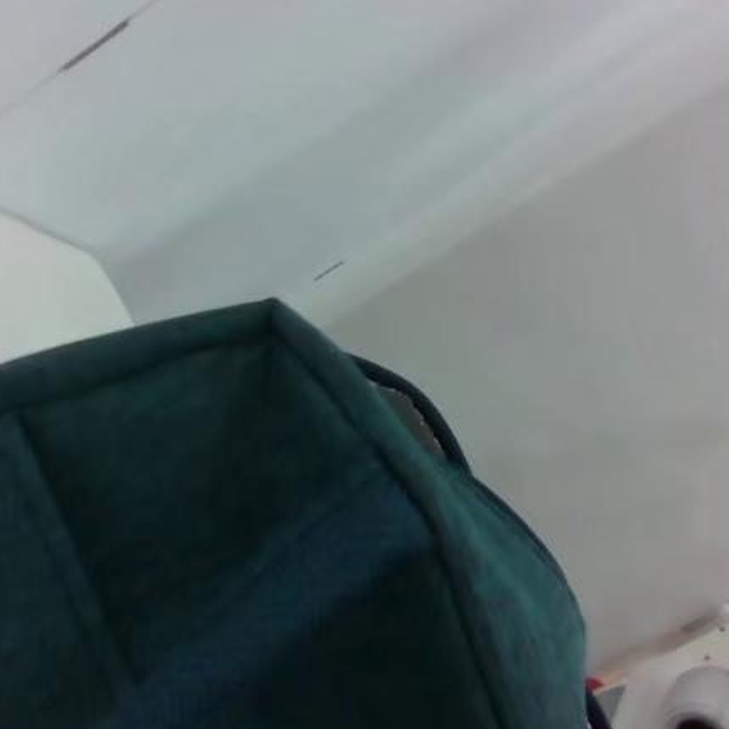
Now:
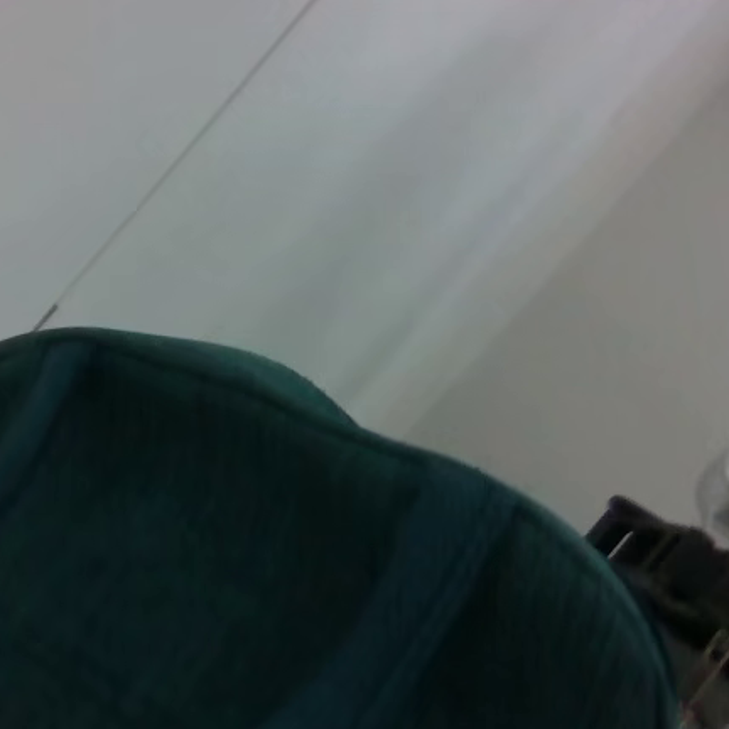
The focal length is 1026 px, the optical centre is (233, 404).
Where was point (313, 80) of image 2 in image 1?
out of view
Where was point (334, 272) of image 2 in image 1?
[451, 60]
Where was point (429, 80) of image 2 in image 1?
out of view
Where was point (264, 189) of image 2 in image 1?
out of view
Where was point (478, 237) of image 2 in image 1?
[617, 58]
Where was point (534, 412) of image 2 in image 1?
[590, 262]
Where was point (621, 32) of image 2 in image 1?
out of view
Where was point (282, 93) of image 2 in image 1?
out of view
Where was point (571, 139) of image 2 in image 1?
out of view
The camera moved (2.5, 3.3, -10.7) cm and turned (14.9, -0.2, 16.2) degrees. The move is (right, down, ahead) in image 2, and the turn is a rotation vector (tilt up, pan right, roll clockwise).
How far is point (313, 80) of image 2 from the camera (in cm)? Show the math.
In image 1: out of view, so can't triangulate
Depth by eye ≈ 71.1 cm
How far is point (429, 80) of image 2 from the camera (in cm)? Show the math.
In image 1: out of view, so can't triangulate
Depth by eye ≈ 83.8 cm
